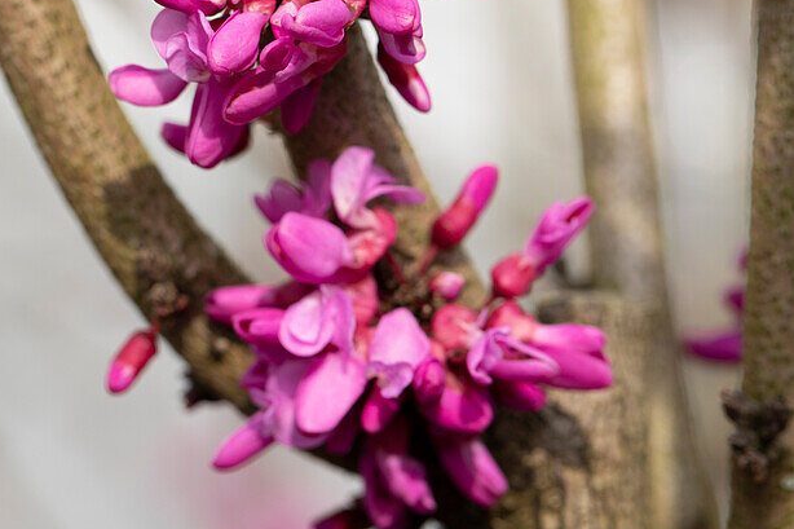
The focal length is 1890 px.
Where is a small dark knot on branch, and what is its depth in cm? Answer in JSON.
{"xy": [754, 430], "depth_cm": 25.4}
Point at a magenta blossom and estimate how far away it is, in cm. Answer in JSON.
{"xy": [392, 343], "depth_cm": 24.1}
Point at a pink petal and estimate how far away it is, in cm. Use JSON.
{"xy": [329, 391], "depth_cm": 23.9}
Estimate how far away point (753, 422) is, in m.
0.254
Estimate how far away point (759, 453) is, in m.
0.254
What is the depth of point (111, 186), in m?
0.263
